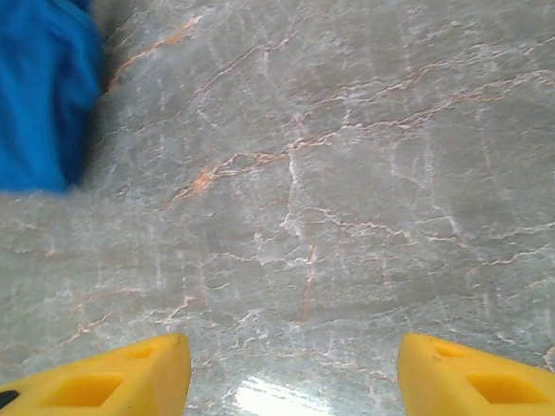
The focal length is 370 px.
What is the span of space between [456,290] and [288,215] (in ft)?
0.292

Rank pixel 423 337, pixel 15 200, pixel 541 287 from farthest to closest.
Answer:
pixel 15 200 → pixel 541 287 → pixel 423 337

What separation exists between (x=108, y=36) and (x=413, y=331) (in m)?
0.283

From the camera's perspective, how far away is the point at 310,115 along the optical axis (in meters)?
0.198

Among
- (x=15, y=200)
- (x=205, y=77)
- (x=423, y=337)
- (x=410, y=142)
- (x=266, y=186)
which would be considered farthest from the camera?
(x=15, y=200)

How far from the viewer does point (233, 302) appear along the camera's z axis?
215 mm

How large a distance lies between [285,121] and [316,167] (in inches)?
1.27

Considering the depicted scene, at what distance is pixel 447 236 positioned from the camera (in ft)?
0.535

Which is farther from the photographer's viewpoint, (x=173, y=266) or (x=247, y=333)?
(x=173, y=266)

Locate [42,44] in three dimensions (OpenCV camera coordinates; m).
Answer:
(-0.143, -0.100, 0.232)

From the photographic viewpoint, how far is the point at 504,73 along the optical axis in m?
0.155

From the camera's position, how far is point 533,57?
15.0cm

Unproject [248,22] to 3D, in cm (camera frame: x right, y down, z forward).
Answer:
(-1.7, -10.9, 21.9)

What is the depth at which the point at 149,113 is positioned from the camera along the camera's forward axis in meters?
0.254

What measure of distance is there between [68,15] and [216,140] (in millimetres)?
121

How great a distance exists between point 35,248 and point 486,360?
334 millimetres

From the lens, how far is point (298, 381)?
0.635 ft

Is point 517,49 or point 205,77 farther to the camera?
point 205,77

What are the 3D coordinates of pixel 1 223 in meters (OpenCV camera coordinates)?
(-0.241, 0.013, 0.333)

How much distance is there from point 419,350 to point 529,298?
0.331 feet

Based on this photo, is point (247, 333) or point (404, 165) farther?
point (247, 333)

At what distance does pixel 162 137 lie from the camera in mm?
247

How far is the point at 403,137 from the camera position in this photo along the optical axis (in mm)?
174
